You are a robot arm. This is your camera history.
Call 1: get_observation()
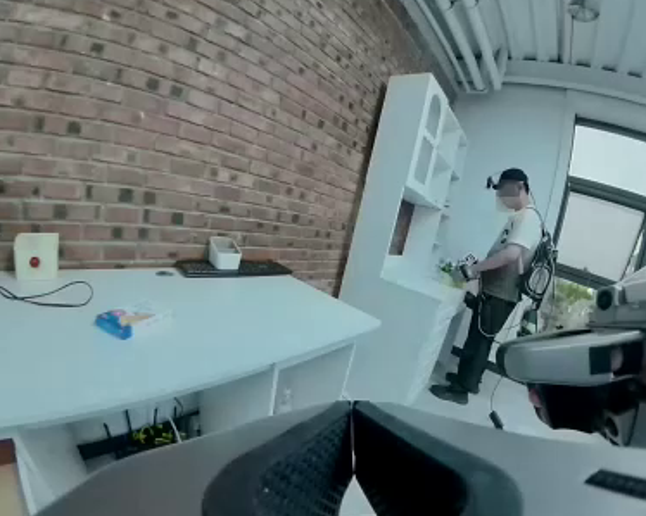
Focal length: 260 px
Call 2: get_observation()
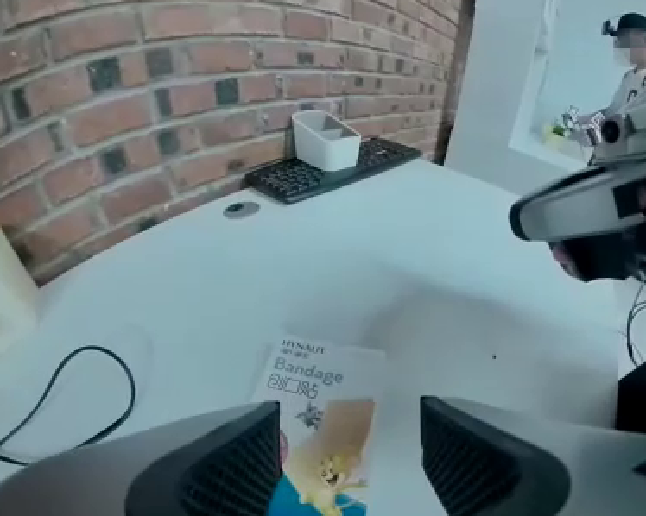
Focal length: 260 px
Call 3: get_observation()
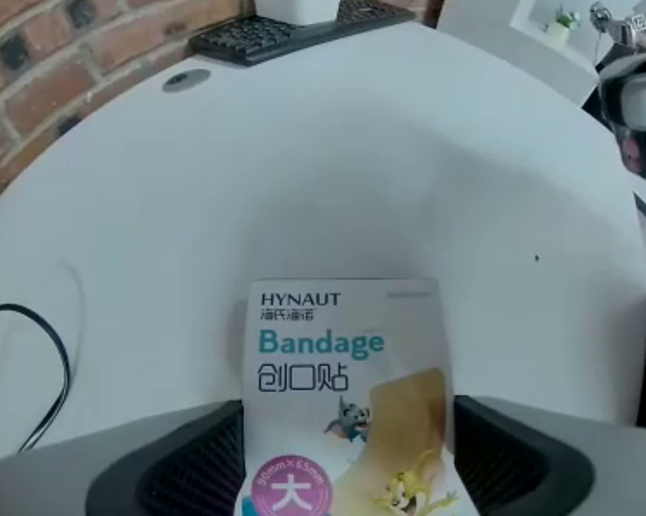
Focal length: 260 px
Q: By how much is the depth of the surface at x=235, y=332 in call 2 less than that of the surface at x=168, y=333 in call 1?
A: 24 cm
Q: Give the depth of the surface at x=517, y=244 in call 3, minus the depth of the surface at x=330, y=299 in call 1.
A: -74 cm
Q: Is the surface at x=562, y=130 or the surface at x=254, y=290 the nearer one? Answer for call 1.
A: The surface at x=254, y=290
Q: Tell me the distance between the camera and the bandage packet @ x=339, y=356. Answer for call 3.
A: 9 cm
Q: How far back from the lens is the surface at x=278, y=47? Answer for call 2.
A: 41 cm
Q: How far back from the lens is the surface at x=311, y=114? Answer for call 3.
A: 23 cm
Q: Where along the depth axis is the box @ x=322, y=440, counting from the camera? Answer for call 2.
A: 14 cm
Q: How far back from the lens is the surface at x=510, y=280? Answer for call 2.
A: 28 cm
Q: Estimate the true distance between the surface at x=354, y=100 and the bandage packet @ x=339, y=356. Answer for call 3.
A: 25 cm
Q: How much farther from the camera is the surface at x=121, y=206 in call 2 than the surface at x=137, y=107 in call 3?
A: 10 cm
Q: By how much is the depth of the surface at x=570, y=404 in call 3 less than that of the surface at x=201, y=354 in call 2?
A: 10 cm
